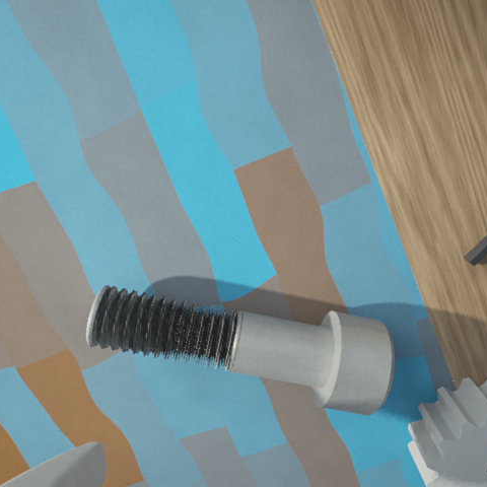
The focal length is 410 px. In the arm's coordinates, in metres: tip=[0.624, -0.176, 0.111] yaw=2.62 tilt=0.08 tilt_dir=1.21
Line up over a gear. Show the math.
Gear: pixel (471, 433)
Where the gripper would land: (287, 355)
Offset right in the image ≈ 0.062 m
Offset up in the image ≈ -0.022 m
Image right, in the arm's axes = (cos(yaw), sin(yaw)) = (cos(2.62), sin(2.62)) = (-0.867, 0.498)
Image up, in the arm's axes = (-sin(yaw), cos(yaw)) = (-0.498, -0.867)
Move = offset right · image right + offset up · image up = 0.062 · (-0.867, 0.498) + (-0.022) · (-0.498, -0.867) = (-0.043, 0.050) m
Goal = tip + move = (0.624, -0.176) + (-0.043, 0.050) = (0.581, -0.126) m
Length of the move = √((-0.043)² + 0.050²) = 0.066 m
Already lined up (within 0.02 m)? 0.066 ≥ 0.02, so no
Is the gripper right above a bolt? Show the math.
Bolt: pixel (256, 345)
Where the gripper would land: (287, 355)
Offset right in the image ≈ -0.011 m
Offset up in the image ≈ 0.019 m
Image right, in the arm's axes = (cos(yaw), sin(yaw)) = (cos(2.62), sin(2.62)) = (-0.867, 0.498)
Image up, in the arm's axes = (-sin(yaw), cos(yaw)) = (-0.498, -0.867)
Move = offset right · image right + offset up · image up = -0.011 · (-0.867, 0.498) + 0.019 · (-0.498, -0.867) = (0.000, -0.022) m
Goal = tip + move = (0.624, -0.176) + (0.000, -0.022) = (0.624, -0.198) m
Length of the move = √(0.000² + (-0.022)²) = 0.022 m
Lined up (within 0.02 m)? 0.022 ≥ 0.02, so no
